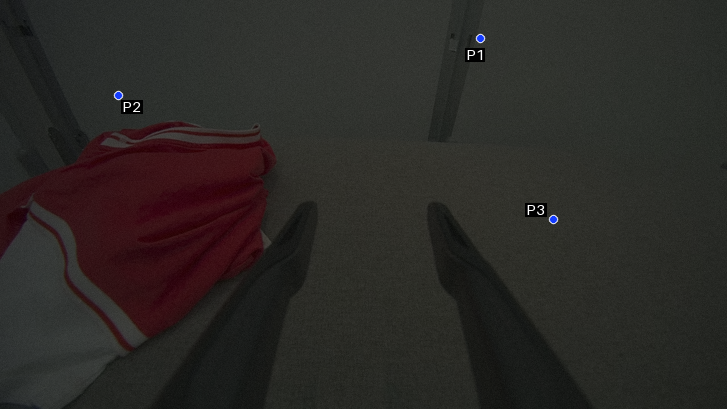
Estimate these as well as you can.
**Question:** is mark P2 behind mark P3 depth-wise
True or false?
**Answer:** true

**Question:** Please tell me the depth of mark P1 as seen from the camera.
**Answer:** The distance from the camera to mark P1 is 64.8 cm.

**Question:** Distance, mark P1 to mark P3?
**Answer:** Going straight from mark P1 to mark P3 covers 54.2 cm.

